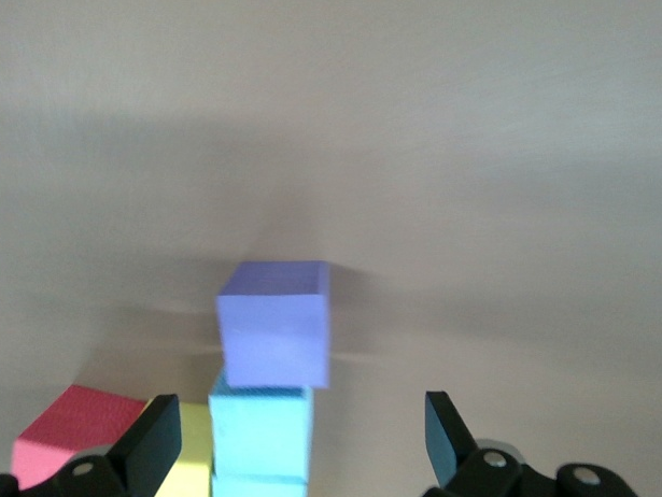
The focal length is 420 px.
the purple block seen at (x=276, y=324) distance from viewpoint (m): 0.229
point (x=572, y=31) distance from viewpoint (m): 0.239
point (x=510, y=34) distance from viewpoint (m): 0.240
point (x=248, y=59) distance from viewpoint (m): 0.247
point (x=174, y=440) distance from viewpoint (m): 0.144
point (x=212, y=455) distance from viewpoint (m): 0.269
